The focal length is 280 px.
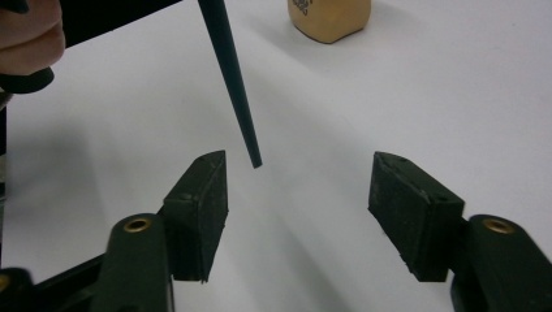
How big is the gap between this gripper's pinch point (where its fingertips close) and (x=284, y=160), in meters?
0.08

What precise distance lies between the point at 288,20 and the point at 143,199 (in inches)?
9.30

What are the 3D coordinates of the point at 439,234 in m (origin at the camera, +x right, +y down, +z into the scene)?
(0.041, 0.020, 0.071)

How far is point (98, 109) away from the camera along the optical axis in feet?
0.85

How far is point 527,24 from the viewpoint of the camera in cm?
24.0

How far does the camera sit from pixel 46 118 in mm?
265

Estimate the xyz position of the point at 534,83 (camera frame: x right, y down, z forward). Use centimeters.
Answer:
(18.3, -5.1, 19.8)

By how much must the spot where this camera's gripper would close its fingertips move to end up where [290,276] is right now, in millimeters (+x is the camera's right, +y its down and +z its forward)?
(-1, 55, 32)

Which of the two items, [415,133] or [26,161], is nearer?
[415,133]

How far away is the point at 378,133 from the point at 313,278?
0.347ft

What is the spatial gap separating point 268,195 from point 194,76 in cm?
15.5

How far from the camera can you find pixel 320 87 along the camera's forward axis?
0.758ft

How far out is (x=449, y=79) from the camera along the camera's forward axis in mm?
214

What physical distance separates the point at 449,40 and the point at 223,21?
0.794 ft

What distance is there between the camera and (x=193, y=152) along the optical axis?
0.21 metres

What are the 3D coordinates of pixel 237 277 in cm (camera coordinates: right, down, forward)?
(-2.0, 6.4, 14.9)

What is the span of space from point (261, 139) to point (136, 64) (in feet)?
0.61

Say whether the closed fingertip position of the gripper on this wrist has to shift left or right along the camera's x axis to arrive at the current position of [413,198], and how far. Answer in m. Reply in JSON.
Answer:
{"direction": "right", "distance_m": 0.028}

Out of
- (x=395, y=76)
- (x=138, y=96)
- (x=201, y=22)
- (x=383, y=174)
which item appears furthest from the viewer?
(x=201, y=22)

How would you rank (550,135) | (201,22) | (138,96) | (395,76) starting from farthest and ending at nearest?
1. (201,22)
2. (138,96)
3. (395,76)
4. (550,135)

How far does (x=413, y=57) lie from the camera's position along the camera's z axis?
0.776 ft

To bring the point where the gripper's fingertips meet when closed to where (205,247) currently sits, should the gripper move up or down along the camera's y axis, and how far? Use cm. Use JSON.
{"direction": "down", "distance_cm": 1.7}

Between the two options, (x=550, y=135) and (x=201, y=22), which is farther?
(x=201, y=22)

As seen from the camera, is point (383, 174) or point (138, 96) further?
point (138, 96)

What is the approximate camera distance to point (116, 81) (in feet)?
0.94

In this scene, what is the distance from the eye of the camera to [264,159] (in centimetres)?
19.4

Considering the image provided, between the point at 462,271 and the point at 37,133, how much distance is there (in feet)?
1.06
